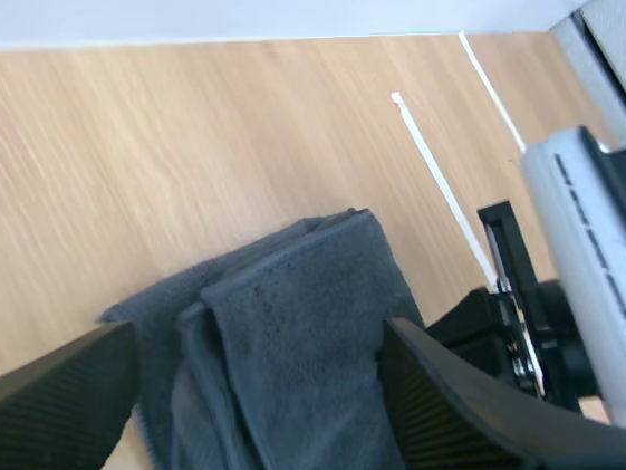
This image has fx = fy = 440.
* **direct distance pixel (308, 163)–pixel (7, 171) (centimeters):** 17
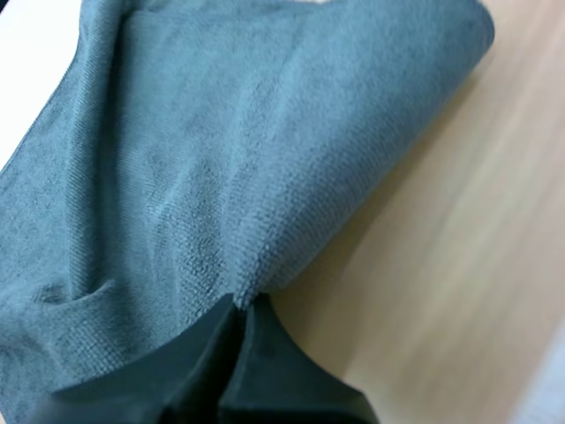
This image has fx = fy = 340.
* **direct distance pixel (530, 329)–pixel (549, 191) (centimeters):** 5
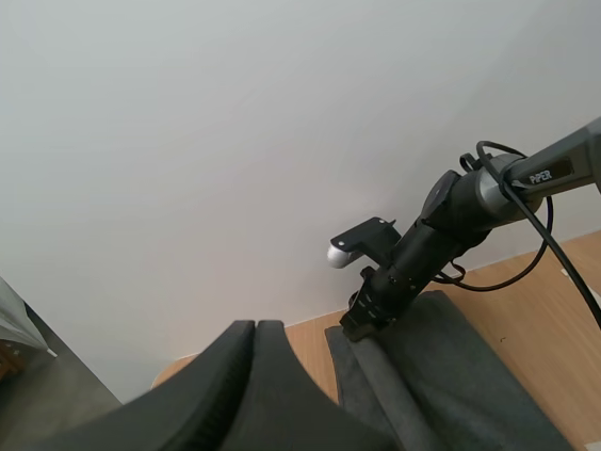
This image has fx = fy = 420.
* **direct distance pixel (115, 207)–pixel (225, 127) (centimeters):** 20
